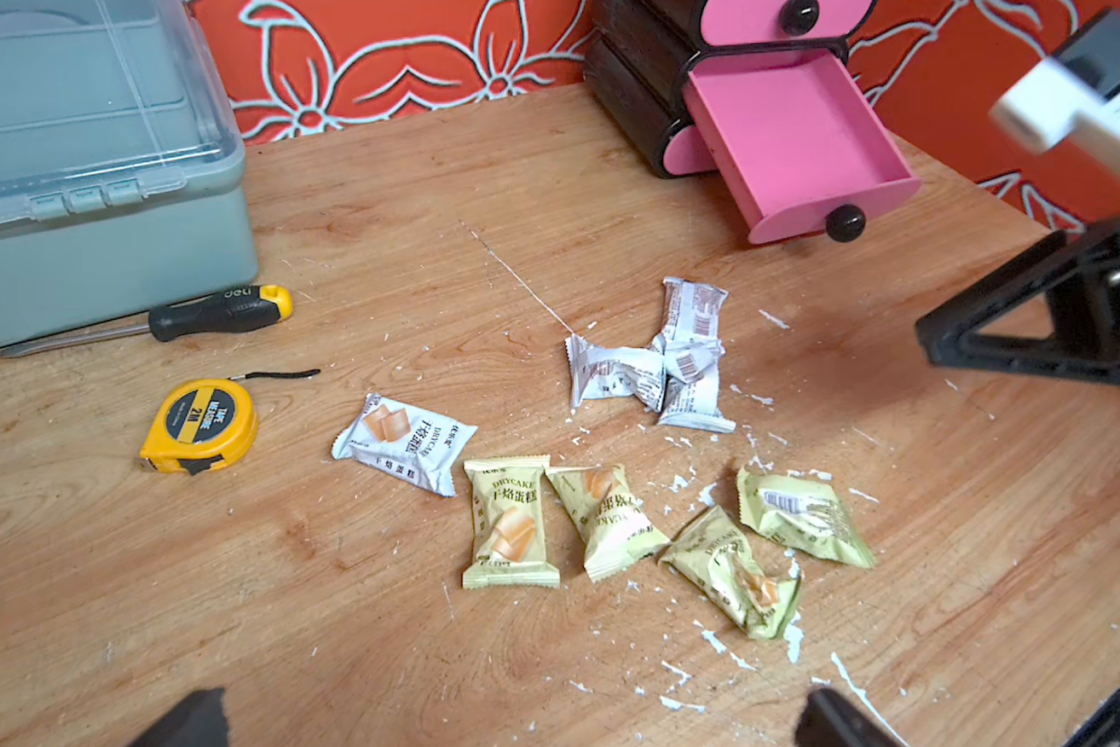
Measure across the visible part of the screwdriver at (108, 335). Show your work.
True size ≈ 20.1 cm
Edge pixels: (2, 357), (290, 299)
Size in the image = sqrt((290 - 2)^2 + (357 - 299)^2) = 294 px
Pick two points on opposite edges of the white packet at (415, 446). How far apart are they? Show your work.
True size ≈ 7.4 cm
Edge pixels: (351, 425), (456, 460)
Size in the image = sqrt((456 - 351)^2 + (460 - 425)^2) = 111 px
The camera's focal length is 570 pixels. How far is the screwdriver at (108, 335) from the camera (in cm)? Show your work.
Distance = focal length * true size / size in the image = 570 * 20.1 / 294 = 39.0 cm
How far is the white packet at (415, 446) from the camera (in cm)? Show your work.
Distance = focal length * true size / size in the image = 570 * 7.4 / 111 = 38.0 cm
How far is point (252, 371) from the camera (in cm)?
41.0
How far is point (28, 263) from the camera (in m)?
0.36
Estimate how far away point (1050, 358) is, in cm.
26.6
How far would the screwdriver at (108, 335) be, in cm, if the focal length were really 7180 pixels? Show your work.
Distance = focal length * true size / size in the image = 7180 * 20.1 / 294 = 490.9 cm
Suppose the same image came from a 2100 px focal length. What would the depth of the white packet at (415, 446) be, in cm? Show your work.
Distance = focal length * true size / size in the image = 2100 * 7.4 / 111 = 140.0 cm
